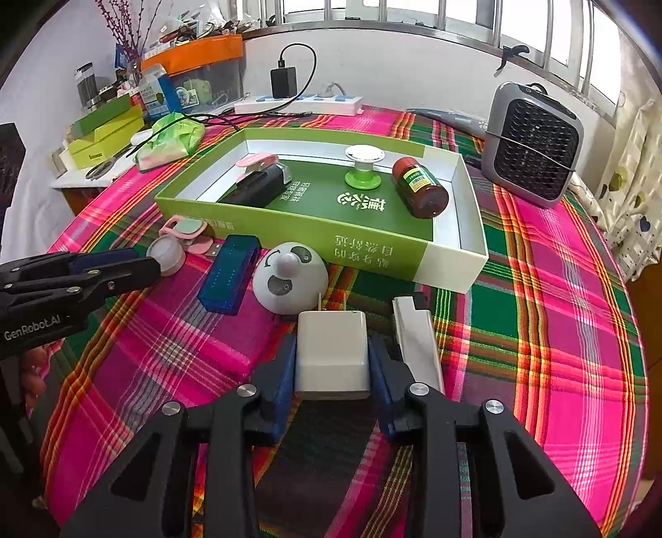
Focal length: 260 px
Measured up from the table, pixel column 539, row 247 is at 0.000 meters.
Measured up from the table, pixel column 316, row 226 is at 0.031 meters.
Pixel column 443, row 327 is 0.000 meters above the table.
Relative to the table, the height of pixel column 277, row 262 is 0.024 meters.
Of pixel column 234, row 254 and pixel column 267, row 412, pixel column 267, row 412 is higher.
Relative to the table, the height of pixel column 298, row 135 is 0.029 meters.
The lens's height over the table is 0.124 meters.
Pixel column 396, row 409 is 0.043 meters above the table.
